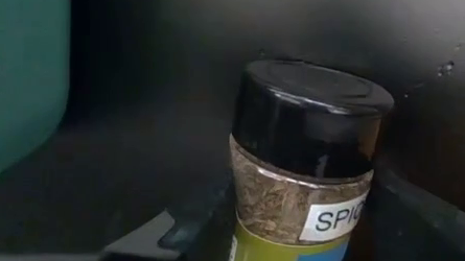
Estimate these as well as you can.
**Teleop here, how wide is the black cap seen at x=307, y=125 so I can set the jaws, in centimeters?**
Somewhere near 3.8 cm.

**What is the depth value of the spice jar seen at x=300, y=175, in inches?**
I'd estimate 3.3 in.

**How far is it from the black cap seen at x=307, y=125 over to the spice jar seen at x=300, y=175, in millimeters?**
The distance is about 13 mm.

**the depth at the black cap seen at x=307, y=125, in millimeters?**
80 mm from the camera.

